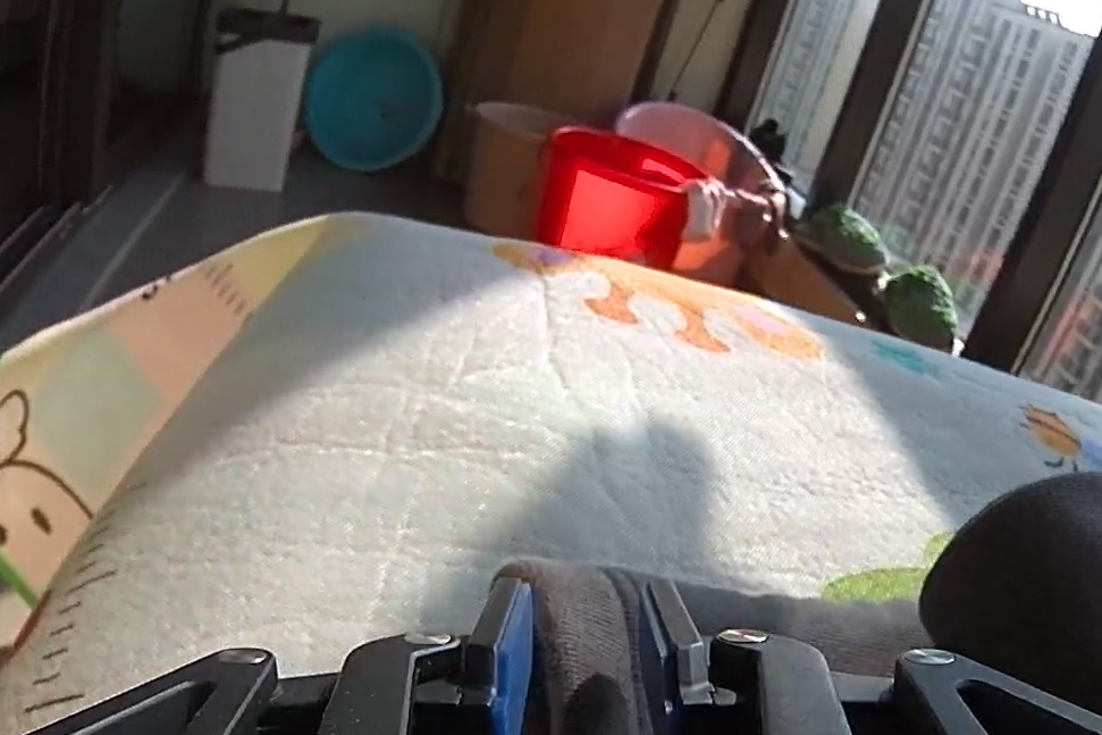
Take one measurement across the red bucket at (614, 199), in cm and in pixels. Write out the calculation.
Physical size ≈ 25.5 cm
Opposite edges: (543, 181), (687, 211)
Size in pixels = √((687 − 543)² + (211 − 181)²) = 147 px
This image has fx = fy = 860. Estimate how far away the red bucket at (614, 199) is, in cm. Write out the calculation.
Depth = focal length × physical size ÷ size in pixels = 860 × 25.5 ÷ 147 = 149.2 cm
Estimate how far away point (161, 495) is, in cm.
20.4
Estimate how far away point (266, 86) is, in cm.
161.8
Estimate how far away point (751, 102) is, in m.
2.242
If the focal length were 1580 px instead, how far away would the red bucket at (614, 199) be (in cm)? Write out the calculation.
Depth = focal length × physical size ÷ size in pixels = 1580 × 25.5 ÷ 147 = 274.1 cm
